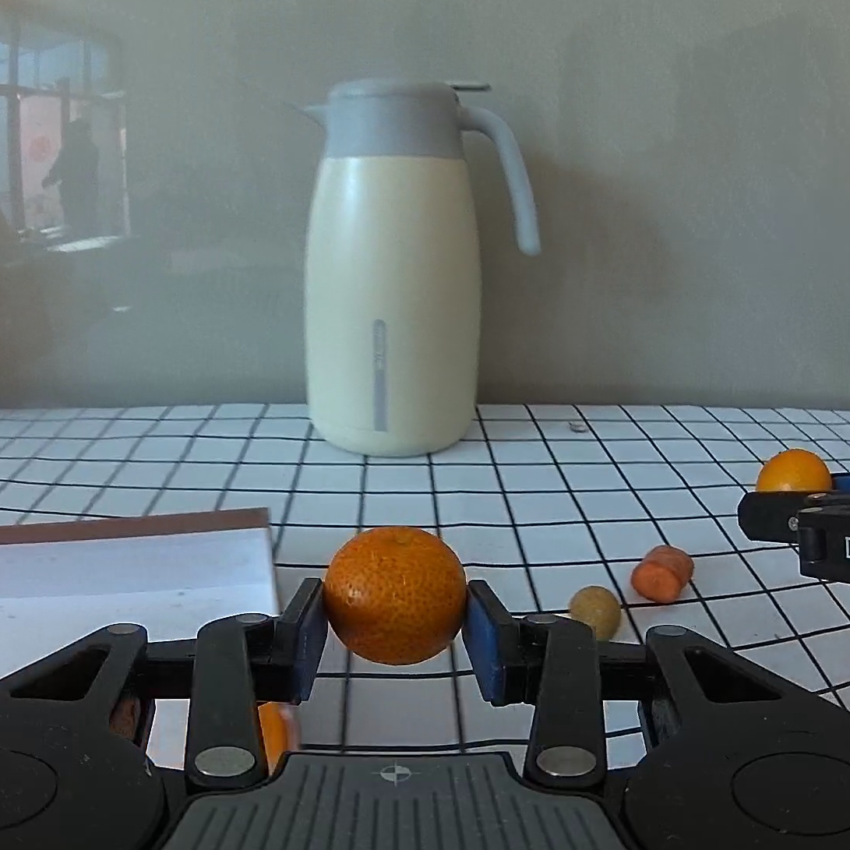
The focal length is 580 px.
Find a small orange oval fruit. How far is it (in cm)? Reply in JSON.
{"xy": [394, 584], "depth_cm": 13.3}
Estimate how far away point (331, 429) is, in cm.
43.4
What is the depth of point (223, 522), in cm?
27.7
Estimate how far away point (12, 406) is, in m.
0.547
